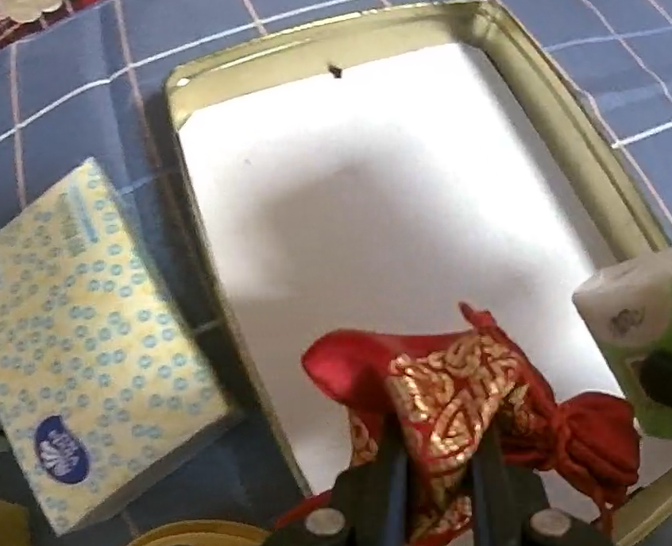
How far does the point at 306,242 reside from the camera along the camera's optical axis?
235 mm

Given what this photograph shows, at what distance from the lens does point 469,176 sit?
0.252 m

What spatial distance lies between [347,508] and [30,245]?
17.6cm

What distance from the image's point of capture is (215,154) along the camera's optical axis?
24.9cm

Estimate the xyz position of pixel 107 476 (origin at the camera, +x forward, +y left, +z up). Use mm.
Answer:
(153, 87, -71)

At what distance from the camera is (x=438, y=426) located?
0.329ft

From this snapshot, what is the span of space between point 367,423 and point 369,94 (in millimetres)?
205

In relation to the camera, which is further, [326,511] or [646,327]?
[646,327]

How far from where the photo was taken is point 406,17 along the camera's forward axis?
0.830 ft

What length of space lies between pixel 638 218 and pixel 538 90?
0.318 feet

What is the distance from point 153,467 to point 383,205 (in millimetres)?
162

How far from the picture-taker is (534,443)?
118 millimetres

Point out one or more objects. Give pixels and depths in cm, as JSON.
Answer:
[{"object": "pack", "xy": [660, 345], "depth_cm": 12.4}, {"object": "gold tin tray", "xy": [557, 75], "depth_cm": 22.8}]

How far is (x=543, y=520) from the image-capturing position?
7.0cm

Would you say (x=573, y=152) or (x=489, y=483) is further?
(x=573, y=152)

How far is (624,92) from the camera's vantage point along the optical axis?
29.5cm

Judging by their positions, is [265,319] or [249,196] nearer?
[265,319]

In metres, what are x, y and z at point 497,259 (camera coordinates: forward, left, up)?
(0.235, -0.081, 0.007)
